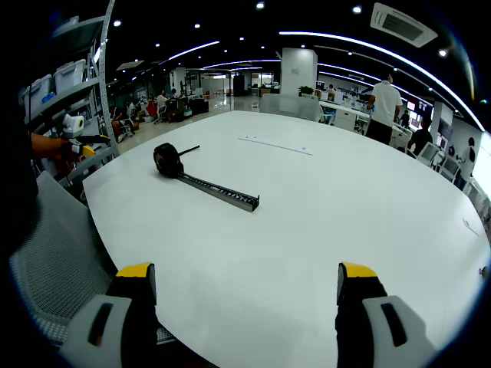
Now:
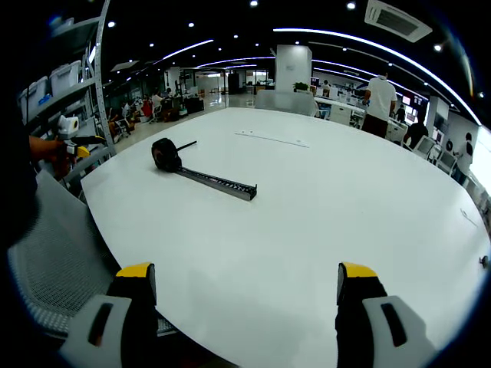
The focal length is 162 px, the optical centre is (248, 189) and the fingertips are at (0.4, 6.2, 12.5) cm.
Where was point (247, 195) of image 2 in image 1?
[249, 206]
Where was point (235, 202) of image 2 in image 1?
[237, 211]
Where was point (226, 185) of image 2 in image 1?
[228, 195]
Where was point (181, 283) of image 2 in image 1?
[181, 285]
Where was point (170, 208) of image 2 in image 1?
[171, 216]
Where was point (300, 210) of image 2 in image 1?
[302, 220]
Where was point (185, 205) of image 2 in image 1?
[186, 213]
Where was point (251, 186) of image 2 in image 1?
[253, 197]
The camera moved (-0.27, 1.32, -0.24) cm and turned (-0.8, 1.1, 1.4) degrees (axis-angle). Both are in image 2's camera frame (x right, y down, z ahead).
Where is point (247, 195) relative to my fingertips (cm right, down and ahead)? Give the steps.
In image 1: (249, 206)
Lens distortion: small
Corrected for the turn = (249, 206) rotated by (0.8, -1.1, -1.4) degrees = (246, 204)
Shift in y = 204 - 195 = 9 px, too small to triangulate
Depth ≈ 30.9 cm
Right of the camera = (x - centre x) * depth / focal length = (247 - 248) * 30.9 / 162 = -0.2 cm
Down from the camera = (y - centre y) * depth / focal length = (195 - 189) * 30.9 / 162 = 1.1 cm
From the fingertips = (right, down, depth) - fingertips = (-0.2, 1.1, 30.9) - (0.4, 6.2, 12.5) = (-0.6, -5.1, 18.4) cm
Between the fingers? no
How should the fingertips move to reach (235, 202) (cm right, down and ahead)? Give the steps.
In image 1: (237, 211)
Lens distortion: small
Corrected for the turn = (237, 211) rotated by (0.8, -1.1, -1.4) degrees = (234, 209)
Shift in y = 209 - 202 = 7 px, too small to triangulate
Depth ≈ 30.7 cm
Right of the camera = (x - centre x) * depth / focal length = (235 - 248) * 30.7 / 162 = -2.5 cm
Down from the camera = (y - centre y) * depth / focal length = (202 - 189) * 30.7 / 162 = 2.5 cm
From the fingertips = (right, down, depth) - fingertips = (-2.5, 2.5, 30.7) - (0.4, 6.2, 12.5) = (-2.9, -3.7, 18.2) cm
Between the fingers? no
